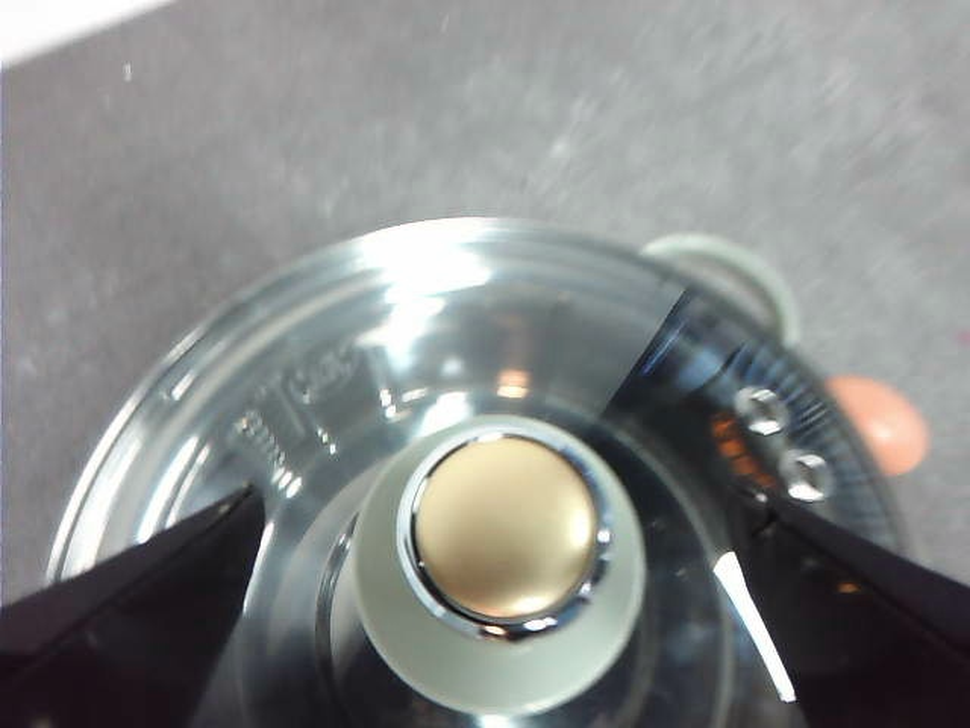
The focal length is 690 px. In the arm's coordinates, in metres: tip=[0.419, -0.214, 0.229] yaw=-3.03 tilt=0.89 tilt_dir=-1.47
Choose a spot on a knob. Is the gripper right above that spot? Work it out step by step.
Knob: pixel (506, 569)
Where the gripper would land: (494, 530)
Gap right in the picture ≈ 0.002 m
Gap up in the picture ≈ -0.008 m
Picture right, in the arm's axes = (cos(yaw), sin(yaw)) = (cos(-3.03), sin(-3.03)) = (-0.994, -0.111)
Picture up, in the arm's axes = (-sin(yaw), cos(yaw)) = (0.111, -0.994)
Move = gap right * picture right + gap up * picture up = 0.002 * (-0.994, -0.111) + (-0.008) * (0.111, -0.994) = (-0.003, 0.008) m
Target = tip + move = (0.419, -0.214) + (-0.003, 0.008) = (0.416, -0.206) m
Distance to move = sqrt((-0.003)^2 + 0.008^2) = 0.009 m
Lined up (within 0.02 m)? 0.009 < 0.02, so yes
